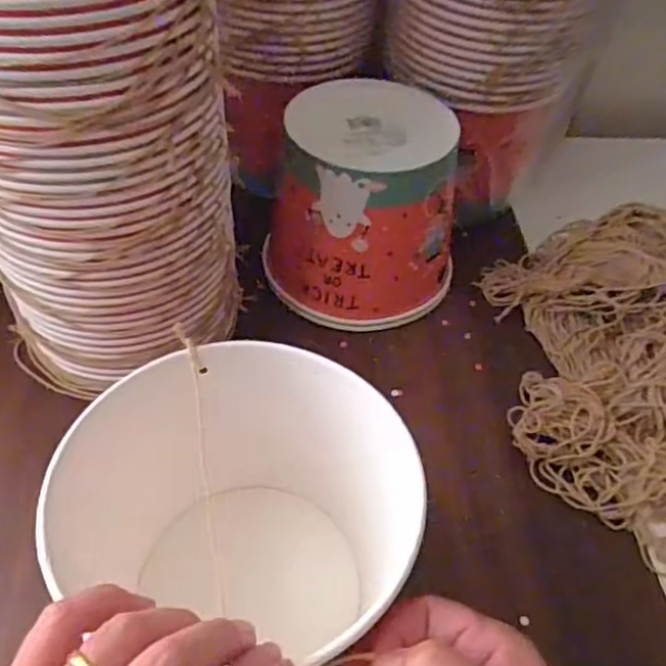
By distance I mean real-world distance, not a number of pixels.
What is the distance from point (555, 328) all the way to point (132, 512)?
35.9cm

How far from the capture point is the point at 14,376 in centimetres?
47.7

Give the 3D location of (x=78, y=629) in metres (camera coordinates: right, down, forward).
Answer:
(-0.085, 0.099, 0.215)

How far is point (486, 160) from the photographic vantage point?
557 millimetres

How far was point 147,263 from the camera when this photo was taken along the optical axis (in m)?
0.39

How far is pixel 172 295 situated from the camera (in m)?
0.43

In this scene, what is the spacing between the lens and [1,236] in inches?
15.20

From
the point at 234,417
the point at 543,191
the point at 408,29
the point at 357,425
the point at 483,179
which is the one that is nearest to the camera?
the point at 357,425

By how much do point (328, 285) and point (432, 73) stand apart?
0.623ft

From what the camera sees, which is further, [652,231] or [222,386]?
[652,231]

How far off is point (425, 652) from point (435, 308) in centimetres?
34.7

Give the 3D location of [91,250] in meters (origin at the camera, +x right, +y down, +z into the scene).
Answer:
(-0.142, -0.048, 0.378)

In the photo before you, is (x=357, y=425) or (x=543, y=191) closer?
(x=357, y=425)

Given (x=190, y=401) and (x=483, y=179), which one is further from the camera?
(x=483, y=179)

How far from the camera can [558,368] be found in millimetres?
508

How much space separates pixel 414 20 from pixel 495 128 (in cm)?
10.8

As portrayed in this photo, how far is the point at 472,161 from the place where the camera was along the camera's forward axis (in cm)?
55.5

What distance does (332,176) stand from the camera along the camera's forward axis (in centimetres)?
44.3

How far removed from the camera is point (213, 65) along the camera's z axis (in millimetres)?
360

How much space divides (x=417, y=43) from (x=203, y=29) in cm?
22.5

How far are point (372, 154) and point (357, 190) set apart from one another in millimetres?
36

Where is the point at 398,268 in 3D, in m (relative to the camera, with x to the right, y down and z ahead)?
(0.050, -0.049, 0.488)

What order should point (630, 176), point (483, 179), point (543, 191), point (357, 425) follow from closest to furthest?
point (357, 425), point (483, 179), point (630, 176), point (543, 191)
